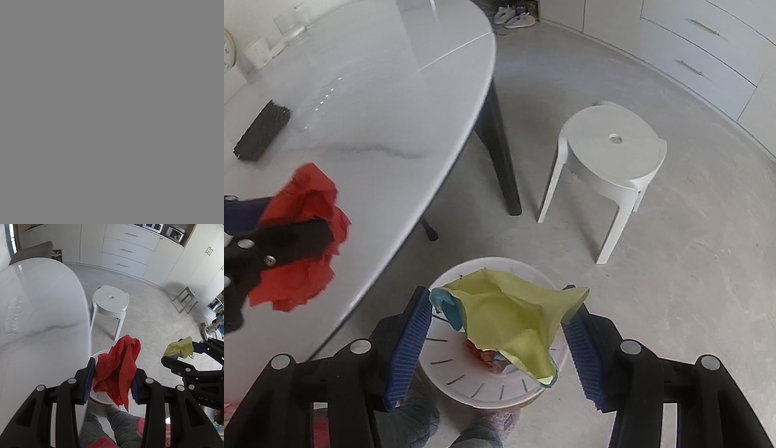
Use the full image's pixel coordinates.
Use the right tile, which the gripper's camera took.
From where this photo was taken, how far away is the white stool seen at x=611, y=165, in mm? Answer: 647 mm
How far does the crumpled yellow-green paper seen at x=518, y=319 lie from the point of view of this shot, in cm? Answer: 9.0 cm
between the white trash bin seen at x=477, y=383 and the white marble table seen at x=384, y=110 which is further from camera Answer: the white trash bin
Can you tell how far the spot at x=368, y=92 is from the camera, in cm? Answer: 37.4 cm
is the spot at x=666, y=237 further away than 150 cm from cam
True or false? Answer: false
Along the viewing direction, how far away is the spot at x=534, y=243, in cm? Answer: 103.7 cm
